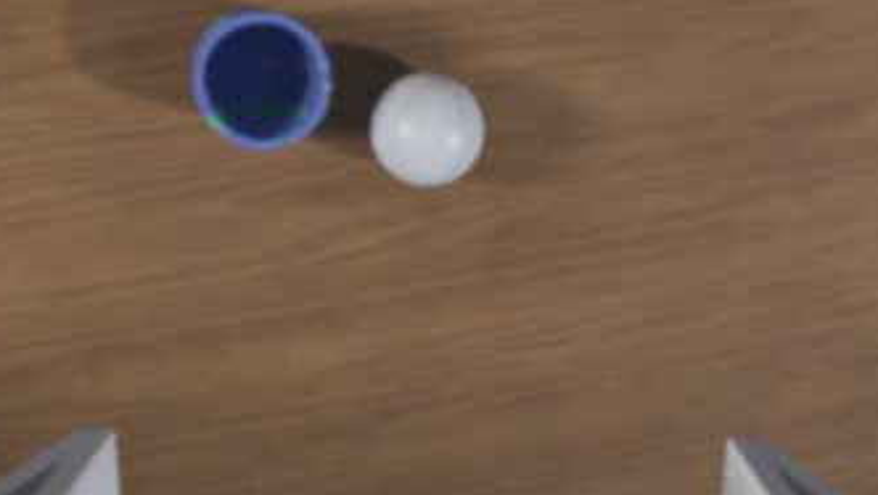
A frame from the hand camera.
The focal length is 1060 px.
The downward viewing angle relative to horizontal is 69°.
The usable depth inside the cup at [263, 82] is 37 millimeters.
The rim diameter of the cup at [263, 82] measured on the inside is 41 millimeters.
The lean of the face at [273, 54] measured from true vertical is 90°.
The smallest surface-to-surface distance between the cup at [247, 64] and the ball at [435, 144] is 21 millimeters.
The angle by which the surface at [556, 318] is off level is 0°.
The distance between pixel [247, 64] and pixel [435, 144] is 79 millimeters.
